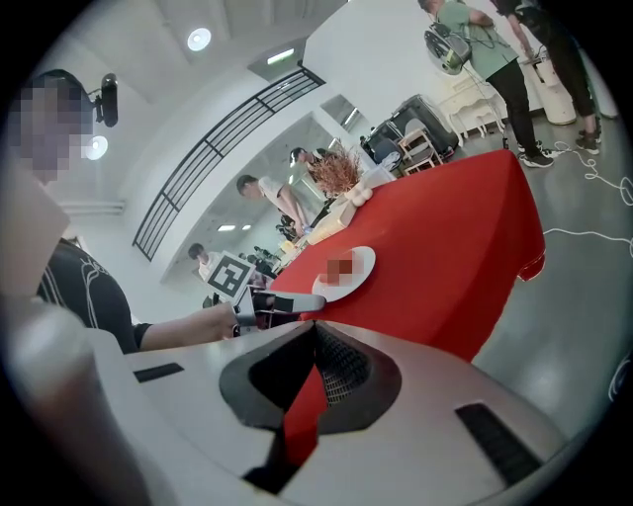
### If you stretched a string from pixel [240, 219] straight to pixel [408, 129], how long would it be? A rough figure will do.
Approximately 15 ft

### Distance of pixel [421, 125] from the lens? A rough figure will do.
Approximately 5 ft

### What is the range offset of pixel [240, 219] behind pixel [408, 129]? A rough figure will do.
Approximately 9 ft

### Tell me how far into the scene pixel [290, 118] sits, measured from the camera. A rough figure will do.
Approximately 8 ft

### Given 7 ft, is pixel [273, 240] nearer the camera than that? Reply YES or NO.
NO

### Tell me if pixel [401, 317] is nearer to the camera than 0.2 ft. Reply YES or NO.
NO

